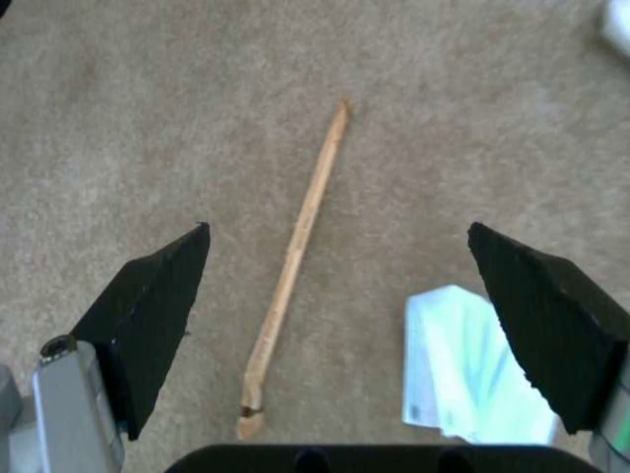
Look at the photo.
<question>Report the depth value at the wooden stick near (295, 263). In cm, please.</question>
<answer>29.8 centimeters.</answer>
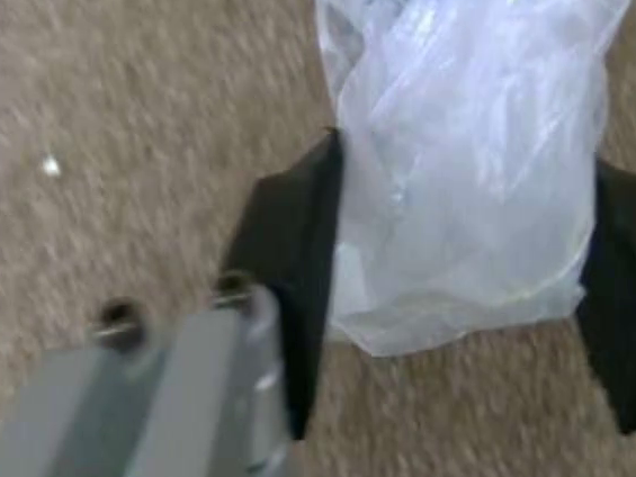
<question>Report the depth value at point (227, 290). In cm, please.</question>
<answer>8.6 centimeters.</answer>
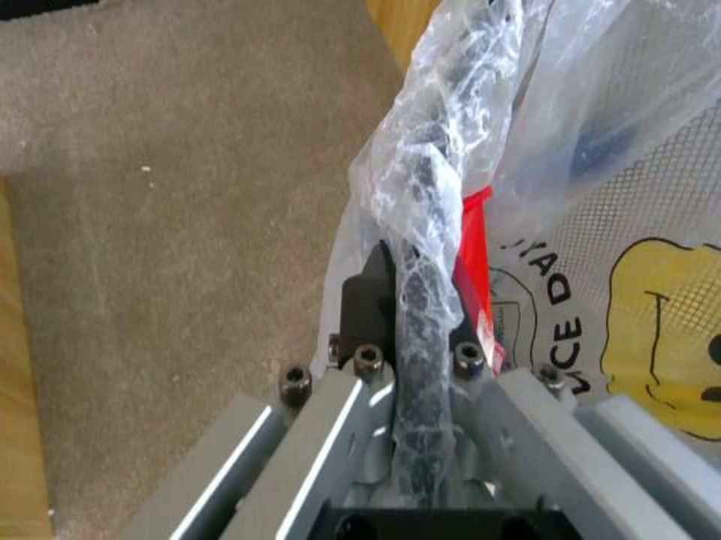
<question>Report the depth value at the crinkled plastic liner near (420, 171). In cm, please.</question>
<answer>11.4 centimeters.</answer>
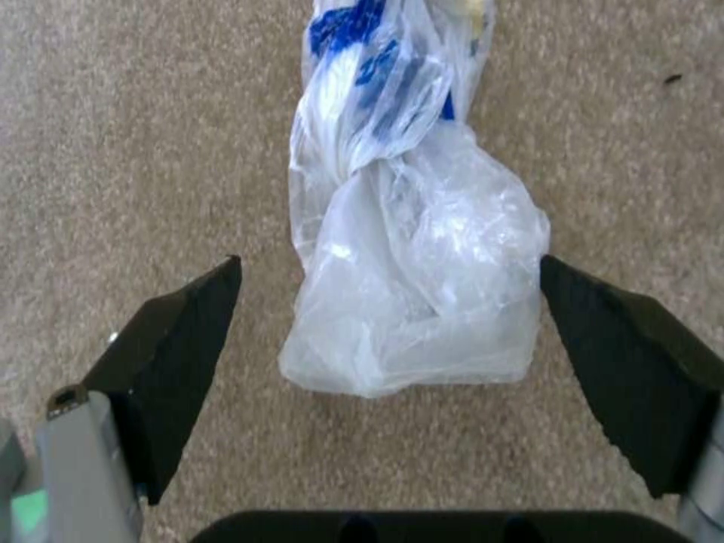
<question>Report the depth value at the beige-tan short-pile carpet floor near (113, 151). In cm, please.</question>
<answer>21.6 centimeters.</answer>
